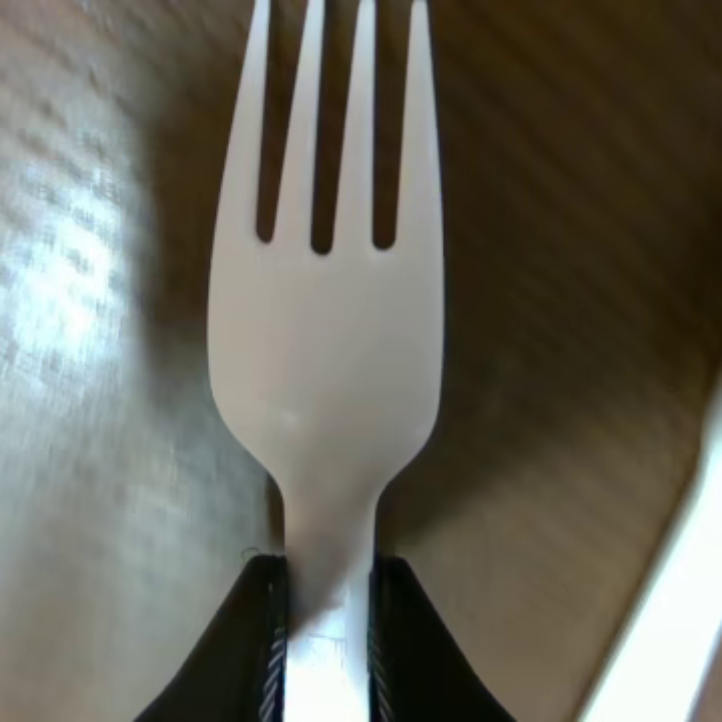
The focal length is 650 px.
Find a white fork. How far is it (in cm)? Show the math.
Position in the image: (325, 321)
Edges: (209, 360), (440, 360)
Apparent size = 440 − 209 = 231 px
True size ≈ 2.9 cm
Distance = focal length × true size / apparent size = 650 × 2.9 / 231 = 8.2 cm
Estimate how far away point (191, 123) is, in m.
0.072
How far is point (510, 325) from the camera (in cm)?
8.5
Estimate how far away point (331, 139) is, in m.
0.072
